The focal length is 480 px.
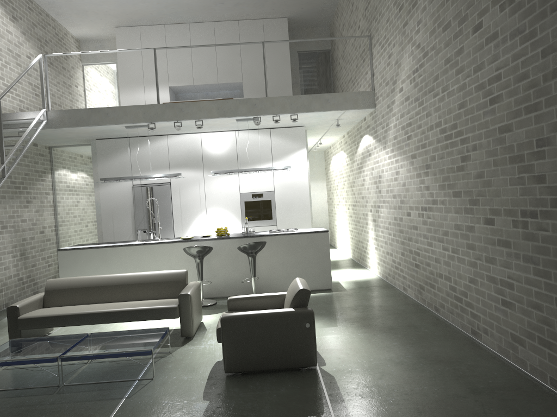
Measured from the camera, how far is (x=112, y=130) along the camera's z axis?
28.6 feet

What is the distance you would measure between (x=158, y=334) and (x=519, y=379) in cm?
327

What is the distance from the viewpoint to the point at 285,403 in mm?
3616

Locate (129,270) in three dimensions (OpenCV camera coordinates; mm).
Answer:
(-2419, 1000, 7815)

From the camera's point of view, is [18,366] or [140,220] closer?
[18,366]

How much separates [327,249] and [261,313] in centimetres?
376

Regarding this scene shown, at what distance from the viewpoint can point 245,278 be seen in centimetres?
787

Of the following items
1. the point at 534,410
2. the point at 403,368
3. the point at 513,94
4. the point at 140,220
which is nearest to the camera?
the point at 534,410

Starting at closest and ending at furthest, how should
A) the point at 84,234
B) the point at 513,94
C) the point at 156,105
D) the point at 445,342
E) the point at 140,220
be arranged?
the point at 513,94, the point at 445,342, the point at 156,105, the point at 140,220, the point at 84,234

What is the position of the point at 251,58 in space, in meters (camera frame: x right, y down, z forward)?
(-0.66, -3.69, 11.82)

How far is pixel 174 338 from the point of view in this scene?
5616 millimetres

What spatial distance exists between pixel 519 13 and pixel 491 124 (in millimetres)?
925

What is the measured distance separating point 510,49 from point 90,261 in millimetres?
6650

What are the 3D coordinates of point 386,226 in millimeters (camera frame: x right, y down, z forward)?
(1814, 297, 8106)

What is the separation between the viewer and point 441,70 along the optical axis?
17.2 ft

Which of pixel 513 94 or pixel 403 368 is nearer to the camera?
pixel 513 94

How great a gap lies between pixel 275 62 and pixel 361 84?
3.27m

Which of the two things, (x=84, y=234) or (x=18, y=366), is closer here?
(x=18, y=366)

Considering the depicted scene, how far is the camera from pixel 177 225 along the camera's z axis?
9714 millimetres

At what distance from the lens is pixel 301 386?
3.92 meters

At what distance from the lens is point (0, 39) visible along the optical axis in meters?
8.57

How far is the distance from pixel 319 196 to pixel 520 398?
1220 cm

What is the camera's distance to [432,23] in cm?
542
